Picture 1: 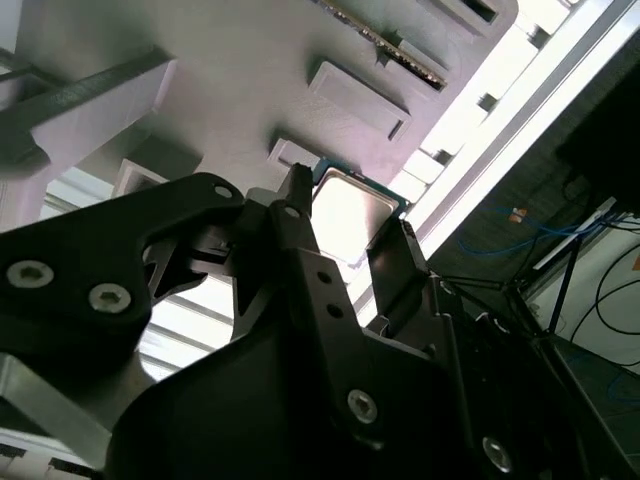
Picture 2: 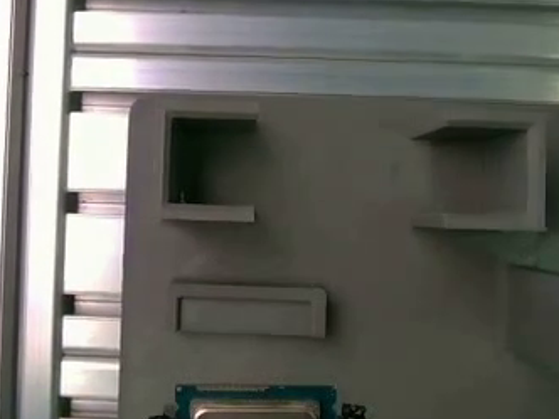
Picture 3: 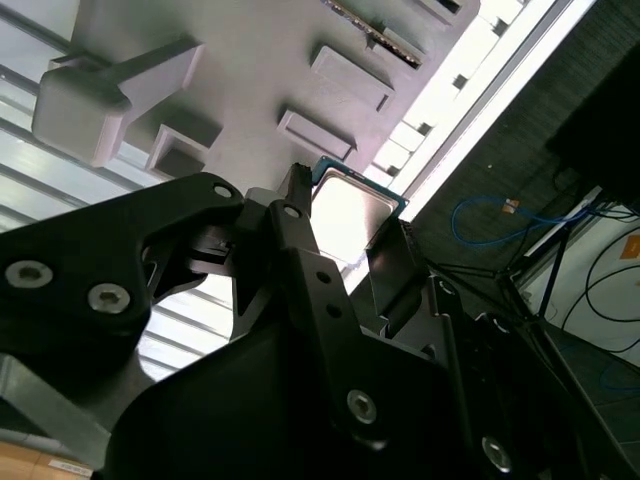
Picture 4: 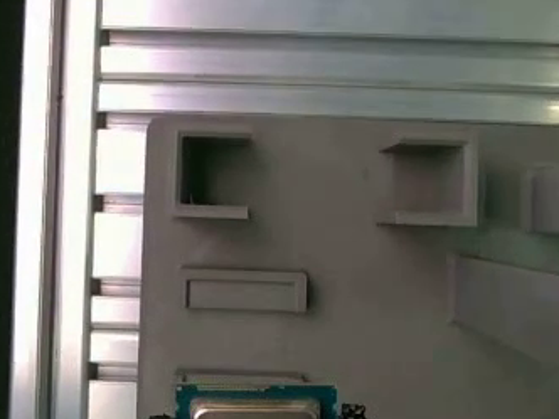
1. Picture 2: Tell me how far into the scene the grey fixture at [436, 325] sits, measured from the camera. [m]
0.260
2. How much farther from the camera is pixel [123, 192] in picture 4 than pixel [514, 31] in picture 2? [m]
0.045
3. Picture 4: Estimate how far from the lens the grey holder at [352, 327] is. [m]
0.315
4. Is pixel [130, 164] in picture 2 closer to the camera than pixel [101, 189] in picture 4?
Yes.
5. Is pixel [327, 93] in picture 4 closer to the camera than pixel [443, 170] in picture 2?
No.
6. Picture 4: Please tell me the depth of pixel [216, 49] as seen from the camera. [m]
0.317
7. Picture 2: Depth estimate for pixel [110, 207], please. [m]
0.256
